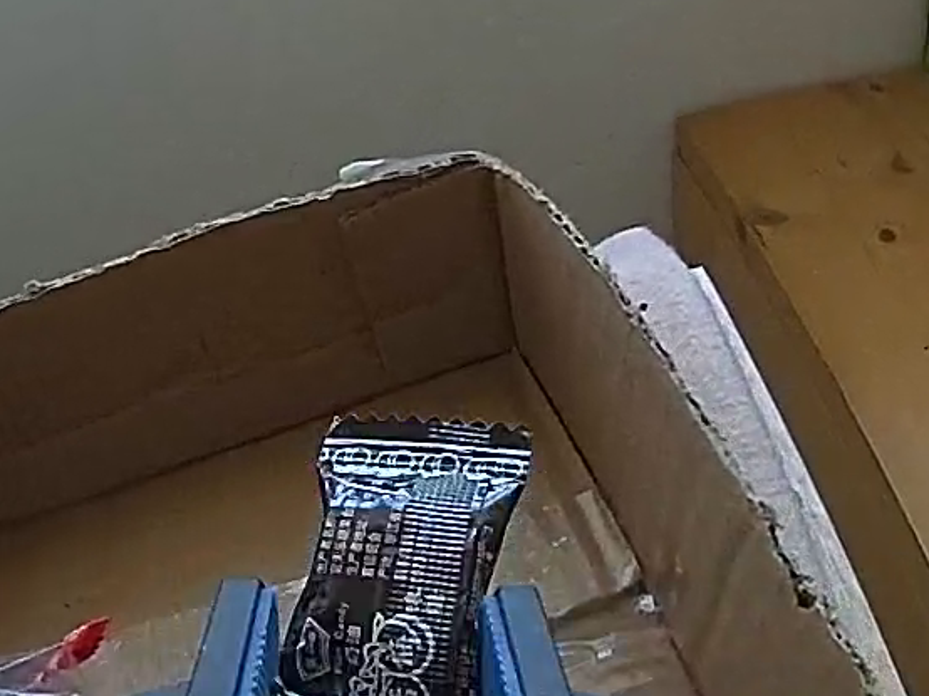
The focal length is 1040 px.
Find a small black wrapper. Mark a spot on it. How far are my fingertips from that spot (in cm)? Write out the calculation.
Where the fingertips would meet: pixel (374, 639), depth: about 12.9 cm
Small black wrapper: pixel (381, 653), depth: about 11.7 cm
Ahead = object depth - fingertip depth = 11.7 - 12.9 = -1.2 cm
Right of the fingertips: about 0.1 cm
Down from the fingertips: about -0.2 cm
Total distance = sqrt(ahead^2 + right^2 + down^2) = sqrt((-1.2)^2 + 0.1^2 + (-0.2)^2) = 1.2 cm
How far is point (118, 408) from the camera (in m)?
0.244
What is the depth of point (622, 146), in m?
0.722
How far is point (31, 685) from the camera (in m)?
0.179
